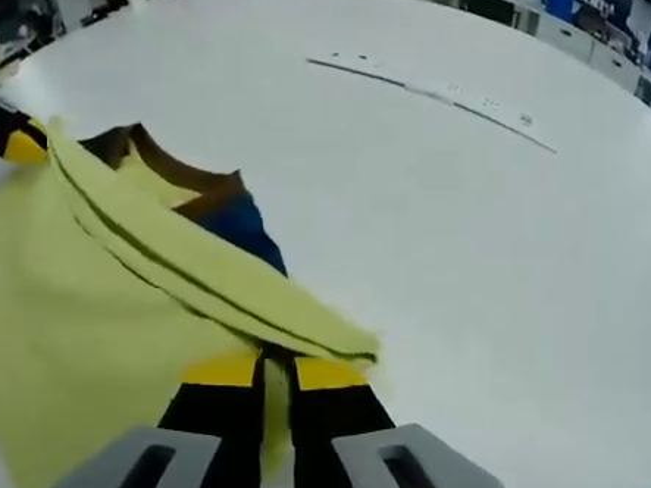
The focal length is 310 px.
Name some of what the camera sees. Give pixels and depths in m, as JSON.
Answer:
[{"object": "dark template", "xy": [231, 218], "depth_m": 0.164}]

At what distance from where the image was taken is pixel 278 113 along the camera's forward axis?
0.243 metres

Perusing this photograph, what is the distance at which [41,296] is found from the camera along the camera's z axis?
0.430 feet

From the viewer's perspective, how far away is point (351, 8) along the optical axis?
50.3 centimetres

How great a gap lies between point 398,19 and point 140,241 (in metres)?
0.567

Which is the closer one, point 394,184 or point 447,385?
point 447,385

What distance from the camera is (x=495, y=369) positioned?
12.4cm

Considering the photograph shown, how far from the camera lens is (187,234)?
0.486ft

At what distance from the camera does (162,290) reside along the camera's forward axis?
0.459 ft

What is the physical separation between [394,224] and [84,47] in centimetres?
93.7

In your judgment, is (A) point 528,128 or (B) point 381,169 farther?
(A) point 528,128

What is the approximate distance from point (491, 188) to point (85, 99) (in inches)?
19.01

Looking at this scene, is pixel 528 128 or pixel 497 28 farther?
pixel 497 28

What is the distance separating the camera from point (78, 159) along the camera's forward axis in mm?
189

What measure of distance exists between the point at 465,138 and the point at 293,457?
0.799ft

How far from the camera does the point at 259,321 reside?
0.419 feet

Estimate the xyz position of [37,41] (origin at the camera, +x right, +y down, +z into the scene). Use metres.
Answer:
(-4.464, -3.202, 2.500)

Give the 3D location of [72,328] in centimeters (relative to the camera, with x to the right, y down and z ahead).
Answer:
(-13.1, 4.9, 12.1)
